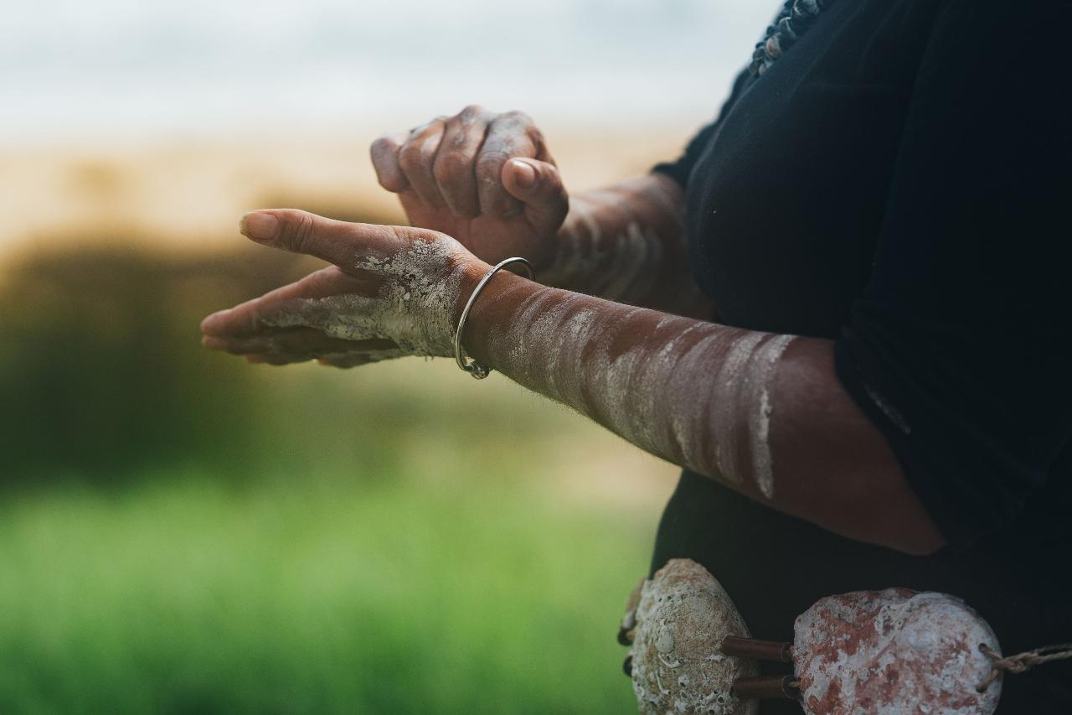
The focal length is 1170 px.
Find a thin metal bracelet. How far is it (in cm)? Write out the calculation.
Position in the image: (469, 306)
Edges: (461, 367), (506, 259)
Size in pixels = √((506 - 461)² + (367 - 259)²) = 117 px
Real size ≈ 6.3 cm
Distance = focal length · real size / size in pixels = 1170 · 6.3 / 117 = 63.0 cm
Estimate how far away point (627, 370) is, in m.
0.535
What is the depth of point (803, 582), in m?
0.586
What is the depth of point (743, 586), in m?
0.612
